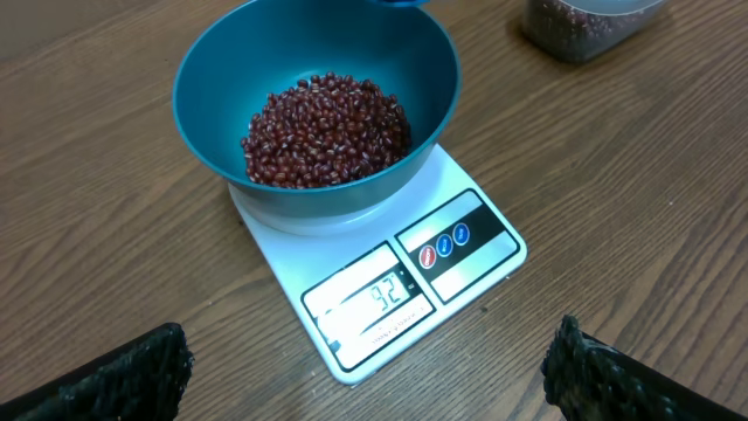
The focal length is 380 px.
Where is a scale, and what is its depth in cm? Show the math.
Location: (382, 268)
Endpoints: (284, 290), (470, 178)
Apparent size = √((470 − 284)² + (290 − 178)²) = 217 px
Physical size ≈ 15.1 cm
Depth = focal length × physical size ÷ apparent size = 380 × 15.1 ÷ 217 = 26.4 cm
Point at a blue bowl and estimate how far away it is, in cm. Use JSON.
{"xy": [278, 41], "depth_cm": 27.6}
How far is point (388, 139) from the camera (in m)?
0.25
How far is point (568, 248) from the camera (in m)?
0.27
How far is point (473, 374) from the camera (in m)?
0.23
